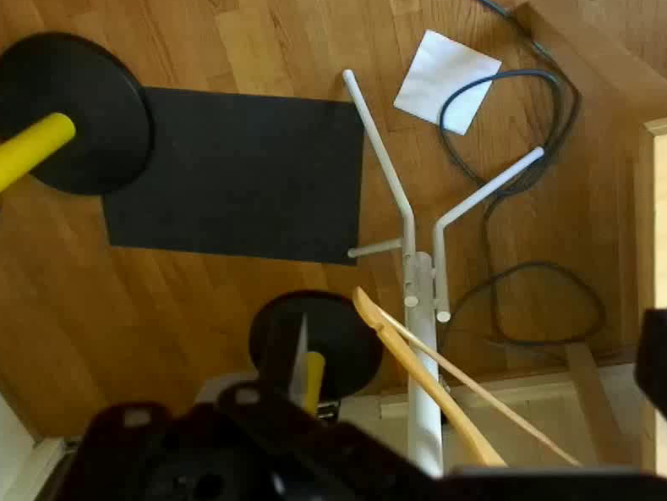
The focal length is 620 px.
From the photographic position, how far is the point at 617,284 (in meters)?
1.412

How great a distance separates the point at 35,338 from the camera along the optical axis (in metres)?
1.698

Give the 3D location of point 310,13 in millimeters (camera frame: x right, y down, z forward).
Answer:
(-43, -454, 1198)

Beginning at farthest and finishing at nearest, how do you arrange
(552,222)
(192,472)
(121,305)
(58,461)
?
(58,461), (121,305), (552,222), (192,472)

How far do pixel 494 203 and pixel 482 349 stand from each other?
40.6 centimetres

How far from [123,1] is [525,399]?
1.259 m

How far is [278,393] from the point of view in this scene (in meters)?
0.116

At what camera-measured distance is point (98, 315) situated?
163.2 cm

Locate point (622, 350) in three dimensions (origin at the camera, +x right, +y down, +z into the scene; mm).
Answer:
(714, 247, 1500)

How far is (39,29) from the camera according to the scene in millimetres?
1278

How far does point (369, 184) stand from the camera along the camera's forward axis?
1.354 meters

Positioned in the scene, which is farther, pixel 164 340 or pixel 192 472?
pixel 164 340

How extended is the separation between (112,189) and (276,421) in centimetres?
138.6

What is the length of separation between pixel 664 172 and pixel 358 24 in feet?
2.621

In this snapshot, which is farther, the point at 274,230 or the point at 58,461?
the point at 58,461

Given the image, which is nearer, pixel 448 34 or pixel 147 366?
pixel 448 34

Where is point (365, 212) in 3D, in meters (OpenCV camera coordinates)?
(0.073, -0.084, 1.389)

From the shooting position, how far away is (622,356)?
1.506 metres

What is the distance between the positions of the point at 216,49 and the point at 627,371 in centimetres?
120.2

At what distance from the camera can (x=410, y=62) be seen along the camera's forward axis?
4.005 ft

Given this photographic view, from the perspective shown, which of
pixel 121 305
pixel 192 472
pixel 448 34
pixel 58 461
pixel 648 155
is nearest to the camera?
pixel 192 472

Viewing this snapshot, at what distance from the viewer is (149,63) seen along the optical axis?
1.287 m

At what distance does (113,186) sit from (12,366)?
0.723 metres
